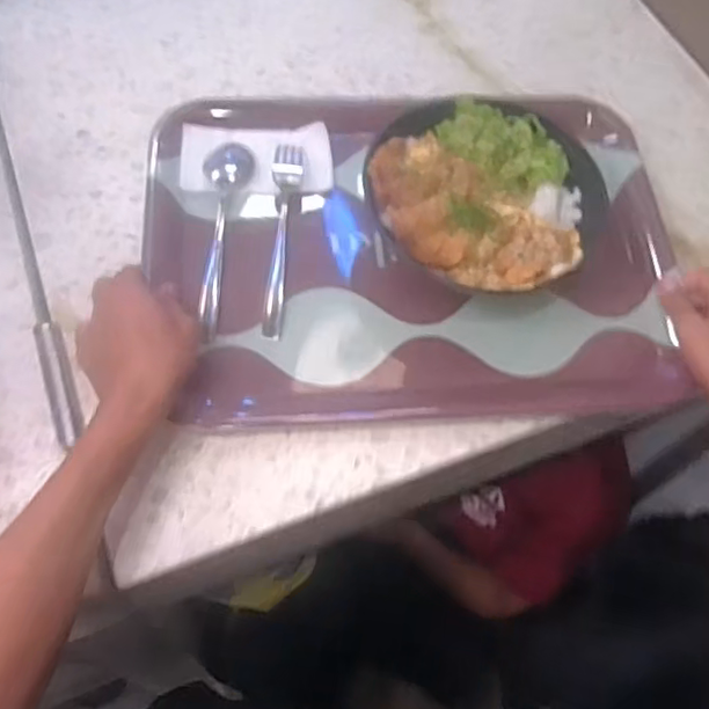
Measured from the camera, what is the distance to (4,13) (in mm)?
741

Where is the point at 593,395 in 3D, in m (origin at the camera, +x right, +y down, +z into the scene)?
(0.204, 0.035, 0.608)

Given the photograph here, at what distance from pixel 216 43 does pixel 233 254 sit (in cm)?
28.5

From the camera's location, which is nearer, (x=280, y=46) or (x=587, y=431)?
(x=587, y=431)

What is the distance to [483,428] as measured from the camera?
0.54m

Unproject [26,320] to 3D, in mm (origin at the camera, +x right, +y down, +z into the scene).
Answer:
(-257, -27, 558)

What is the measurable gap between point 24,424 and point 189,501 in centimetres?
13.7

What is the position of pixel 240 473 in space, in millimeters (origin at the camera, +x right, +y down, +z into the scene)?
(-82, 85, 510)

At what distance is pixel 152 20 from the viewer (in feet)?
2.45

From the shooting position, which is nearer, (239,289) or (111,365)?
(111,365)

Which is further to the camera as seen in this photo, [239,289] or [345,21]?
[345,21]

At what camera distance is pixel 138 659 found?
32.35 inches

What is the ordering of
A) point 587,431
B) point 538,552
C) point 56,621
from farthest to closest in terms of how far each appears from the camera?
1. point 538,552
2. point 587,431
3. point 56,621

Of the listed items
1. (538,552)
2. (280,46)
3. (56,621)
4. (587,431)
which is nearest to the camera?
(56,621)

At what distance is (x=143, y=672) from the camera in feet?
2.78

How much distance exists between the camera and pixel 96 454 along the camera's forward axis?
426 millimetres

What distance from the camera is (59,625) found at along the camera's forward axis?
1.298ft

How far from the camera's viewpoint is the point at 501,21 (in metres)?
0.79

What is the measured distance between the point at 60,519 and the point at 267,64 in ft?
1.68

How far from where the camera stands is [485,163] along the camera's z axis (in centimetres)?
56.7

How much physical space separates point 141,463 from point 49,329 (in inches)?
5.65

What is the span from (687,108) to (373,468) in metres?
0.51

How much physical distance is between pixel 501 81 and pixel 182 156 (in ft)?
1.11
